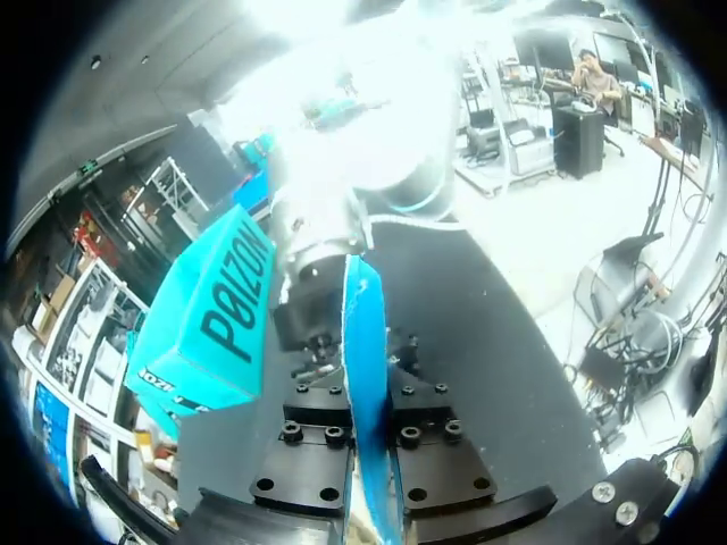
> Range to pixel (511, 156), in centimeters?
133 cm
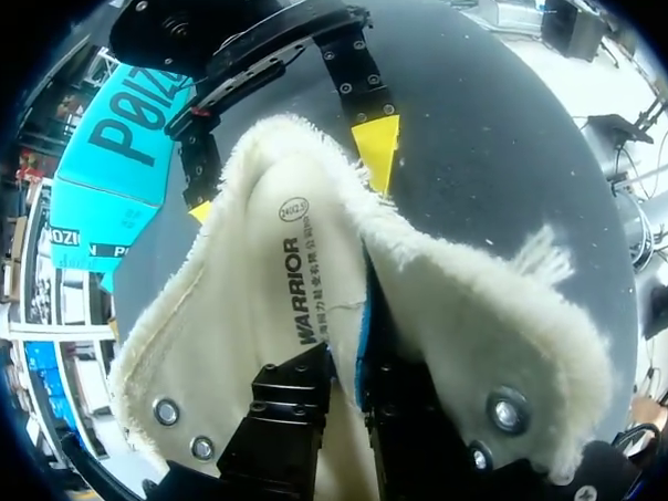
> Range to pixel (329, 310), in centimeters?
10 cm
